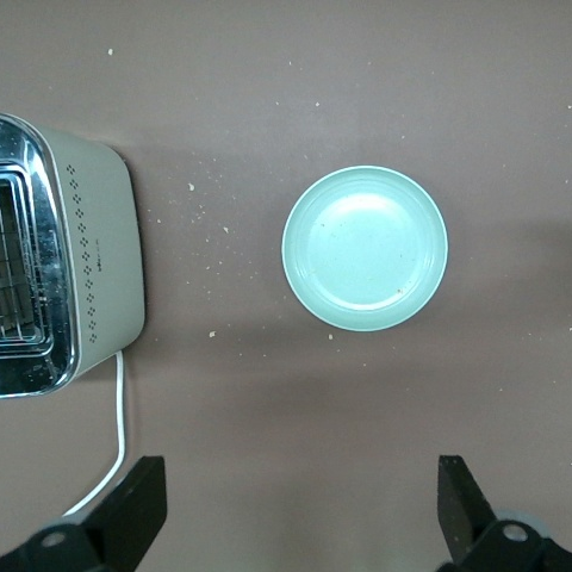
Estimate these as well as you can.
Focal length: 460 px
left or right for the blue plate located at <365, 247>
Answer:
right
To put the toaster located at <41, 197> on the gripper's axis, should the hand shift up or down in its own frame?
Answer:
up
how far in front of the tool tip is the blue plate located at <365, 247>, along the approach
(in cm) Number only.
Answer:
41.4
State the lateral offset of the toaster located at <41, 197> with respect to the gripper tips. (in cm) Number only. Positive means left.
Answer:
23.5
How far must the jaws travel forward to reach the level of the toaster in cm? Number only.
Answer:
23.1
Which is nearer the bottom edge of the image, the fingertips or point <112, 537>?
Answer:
point <112, 537>
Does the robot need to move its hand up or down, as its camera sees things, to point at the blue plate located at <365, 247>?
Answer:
up
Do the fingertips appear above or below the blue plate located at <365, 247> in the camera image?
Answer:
below
